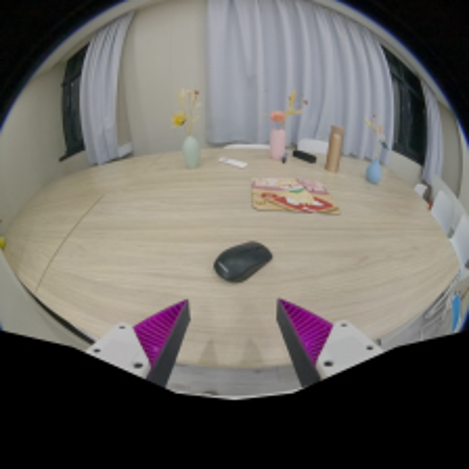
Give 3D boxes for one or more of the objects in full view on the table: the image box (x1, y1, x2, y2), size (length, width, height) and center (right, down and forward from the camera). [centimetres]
- black computer mouse: [214, 241, 272, 283], [9.7, 5.4, 2.8], [1.6, 4.8, 31.5] cm

